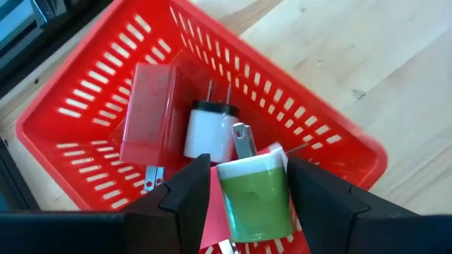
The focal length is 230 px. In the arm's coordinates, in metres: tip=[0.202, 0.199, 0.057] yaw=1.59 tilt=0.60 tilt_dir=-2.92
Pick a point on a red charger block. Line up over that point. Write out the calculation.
Red charger block: at (162, 98)
Going straight down, the gripper lands at: (248, 168)
Error right in the image ≈ -0.044 m
Error up in the image ≈ 0.037 m
Image right, in the arm's axes = (cos(yaw), sin(yaw)) = (cos(1.59), sin(1.59)) = (-0.019, 1.000)
Image up, in the arm's axes = (-sin(yaw), cos(yaw)) = (-1.000, -0.019)
Move = error right × image right + error up × image up = -0.044 × (-0.019, 1.000) + 0.037 × (-1.000, -0.019) = (-0.036, -0.045) m
New position = tip + move = (0.202, 0.199) + (-0.036, -0.045) = (0.166, 0.154) m
Distance to move = √((-0.036)² + (-0.045)²) = 0.058 m
Lined up already (within 0.02 m)? 0.058 ≥ 0.02, so no
